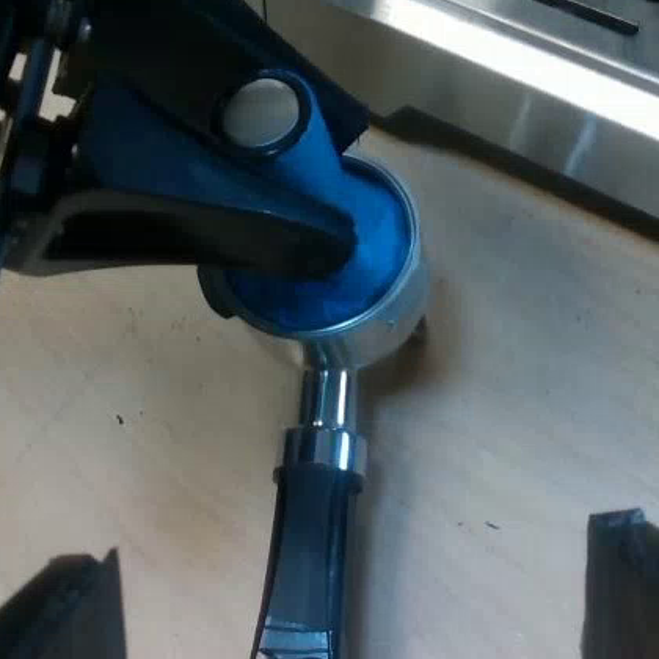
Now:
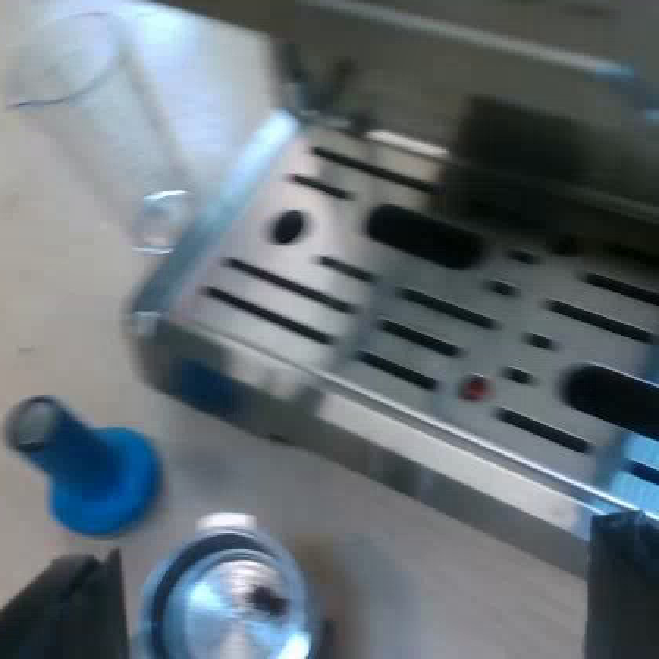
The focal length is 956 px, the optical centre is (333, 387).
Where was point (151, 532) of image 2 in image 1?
hidden
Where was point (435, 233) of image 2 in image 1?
out of view
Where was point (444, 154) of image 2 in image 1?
out of view
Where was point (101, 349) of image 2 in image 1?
hidden
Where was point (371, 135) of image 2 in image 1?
out of view
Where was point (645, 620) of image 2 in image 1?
on the gripper
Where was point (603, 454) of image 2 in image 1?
out of view
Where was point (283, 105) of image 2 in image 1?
out of view
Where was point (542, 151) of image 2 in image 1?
out of view
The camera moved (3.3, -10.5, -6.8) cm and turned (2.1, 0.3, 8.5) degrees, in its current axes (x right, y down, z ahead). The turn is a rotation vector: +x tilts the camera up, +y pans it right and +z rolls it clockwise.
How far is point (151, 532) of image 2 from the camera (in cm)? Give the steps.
In image 1: hidden, so can't triangulate
Estimated depth ≈ 41.9 cm
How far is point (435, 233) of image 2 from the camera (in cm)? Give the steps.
In image 1: out of view, so can't triangulate
Estimated depth ≈ 38.7 cm
